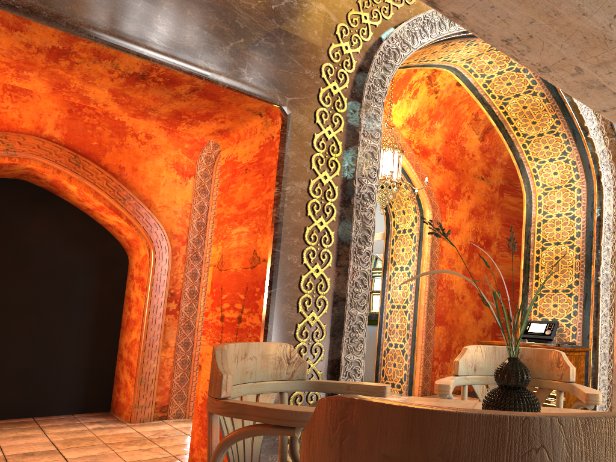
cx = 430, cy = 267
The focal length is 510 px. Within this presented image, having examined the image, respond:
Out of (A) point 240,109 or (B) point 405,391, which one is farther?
(B) point 405,391

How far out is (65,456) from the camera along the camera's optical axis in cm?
433

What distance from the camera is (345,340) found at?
375cm

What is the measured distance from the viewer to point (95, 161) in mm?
5516

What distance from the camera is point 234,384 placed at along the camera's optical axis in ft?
6.59

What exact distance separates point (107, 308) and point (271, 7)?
4534mm

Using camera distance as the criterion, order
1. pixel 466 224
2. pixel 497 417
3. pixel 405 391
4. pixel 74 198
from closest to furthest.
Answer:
pixel 497 417
pixel 74 198
pixel 405 391
pixel 466 224

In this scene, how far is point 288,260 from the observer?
3.56 m

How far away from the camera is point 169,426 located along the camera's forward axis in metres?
5.63

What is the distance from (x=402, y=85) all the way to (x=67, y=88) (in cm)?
533

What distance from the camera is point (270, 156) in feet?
12.1

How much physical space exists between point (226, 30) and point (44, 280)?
431 cm

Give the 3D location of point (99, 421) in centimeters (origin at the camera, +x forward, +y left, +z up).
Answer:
(567, 364, -171)

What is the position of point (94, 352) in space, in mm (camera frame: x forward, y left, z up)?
(6141, 4027, -1020)

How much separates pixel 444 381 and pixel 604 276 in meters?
4.56

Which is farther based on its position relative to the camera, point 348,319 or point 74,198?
point 74,198

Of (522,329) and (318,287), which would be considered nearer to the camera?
(522,329)

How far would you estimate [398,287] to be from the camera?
924 centimetres

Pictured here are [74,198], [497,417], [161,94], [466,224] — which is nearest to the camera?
[497,417]

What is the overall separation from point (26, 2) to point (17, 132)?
10.5 feet

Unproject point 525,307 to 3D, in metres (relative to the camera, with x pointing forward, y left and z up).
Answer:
(7.20, -1.33, -0.56)

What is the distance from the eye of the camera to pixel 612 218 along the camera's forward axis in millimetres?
6674

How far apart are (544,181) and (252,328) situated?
4807 mm
